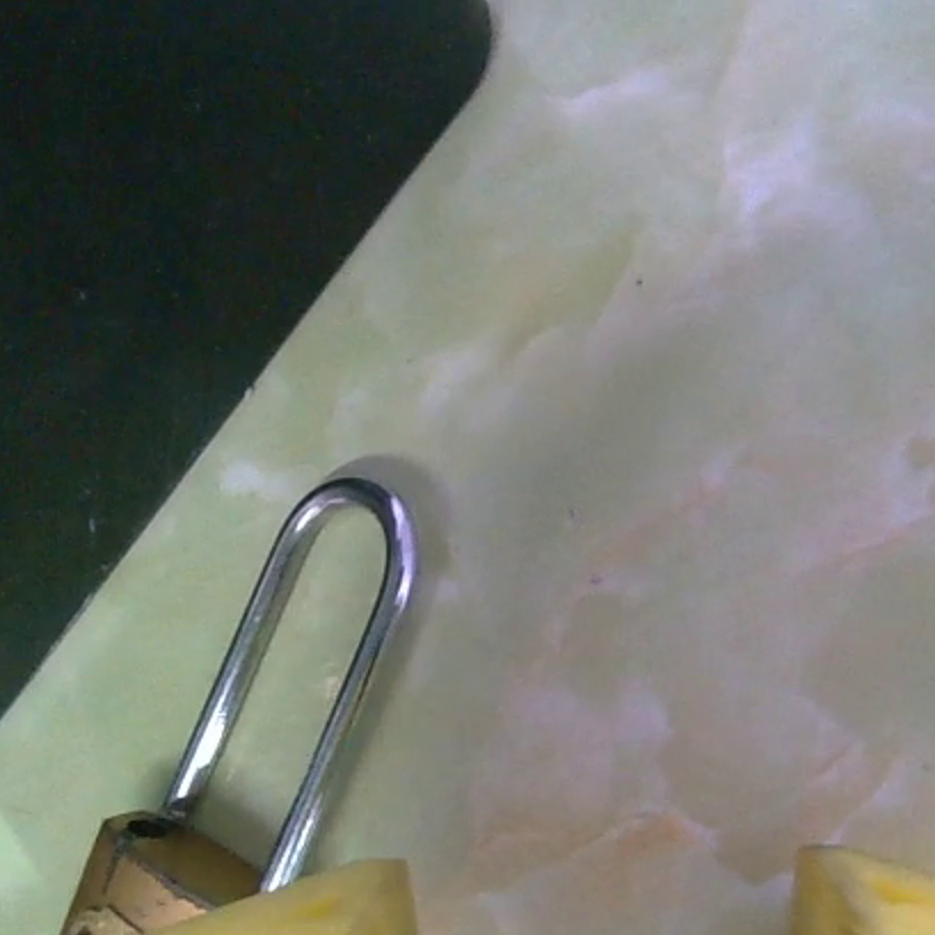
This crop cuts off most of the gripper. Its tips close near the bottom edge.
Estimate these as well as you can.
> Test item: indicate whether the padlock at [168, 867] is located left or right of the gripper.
Left.
